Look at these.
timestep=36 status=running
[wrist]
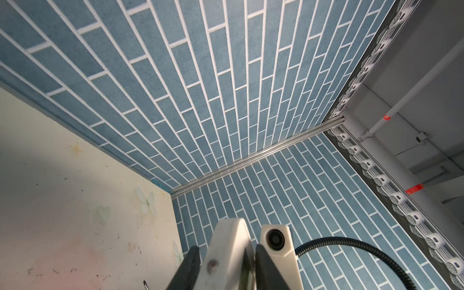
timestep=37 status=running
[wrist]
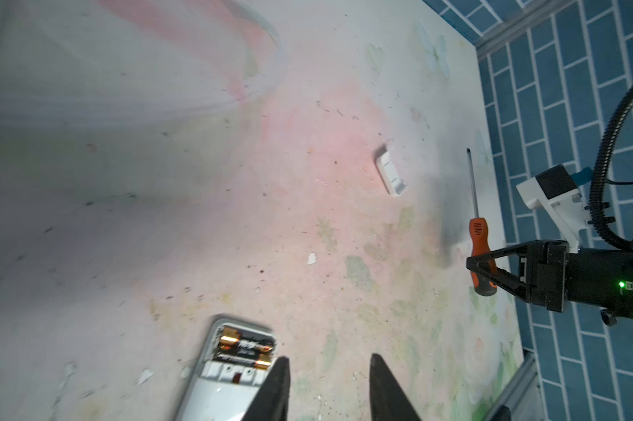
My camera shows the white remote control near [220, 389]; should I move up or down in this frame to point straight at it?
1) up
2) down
2
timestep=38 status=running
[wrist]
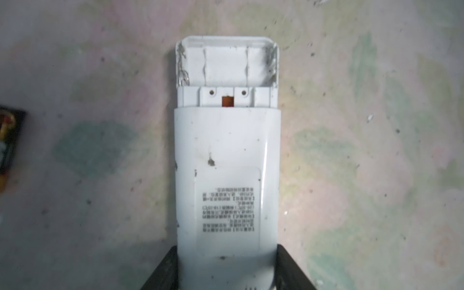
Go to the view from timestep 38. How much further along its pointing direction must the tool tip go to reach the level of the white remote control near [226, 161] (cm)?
0.8 cm
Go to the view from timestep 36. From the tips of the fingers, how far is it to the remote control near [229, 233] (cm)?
2.1 cm
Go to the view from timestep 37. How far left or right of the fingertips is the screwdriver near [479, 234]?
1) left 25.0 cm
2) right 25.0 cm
2
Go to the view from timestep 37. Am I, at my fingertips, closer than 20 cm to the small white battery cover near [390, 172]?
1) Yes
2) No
2
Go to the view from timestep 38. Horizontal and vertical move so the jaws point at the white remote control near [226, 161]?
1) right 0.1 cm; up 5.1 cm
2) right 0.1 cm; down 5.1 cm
1
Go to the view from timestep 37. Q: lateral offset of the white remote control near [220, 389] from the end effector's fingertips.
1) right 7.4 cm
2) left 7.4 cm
2
